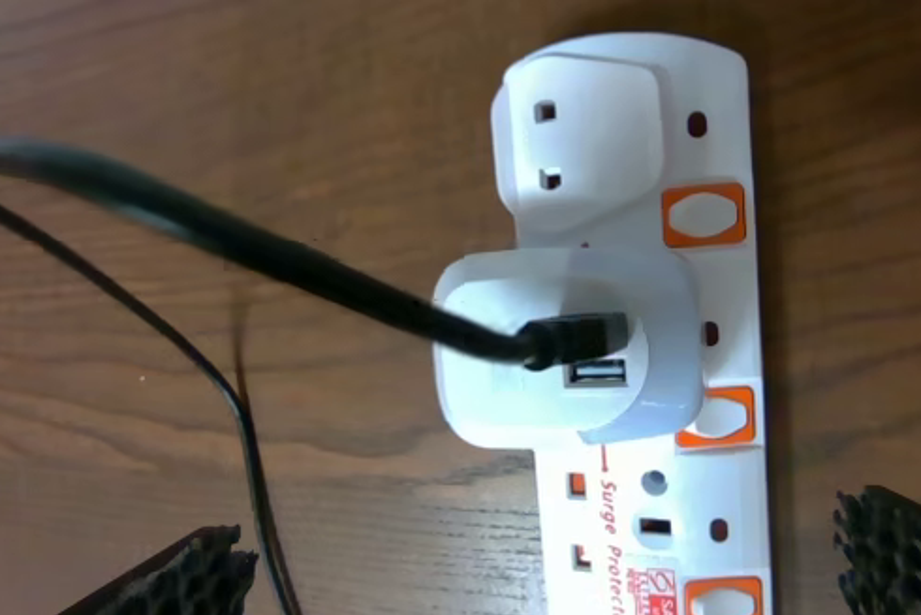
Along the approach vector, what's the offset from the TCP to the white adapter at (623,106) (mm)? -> ~103 mm
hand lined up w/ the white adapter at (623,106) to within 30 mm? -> no
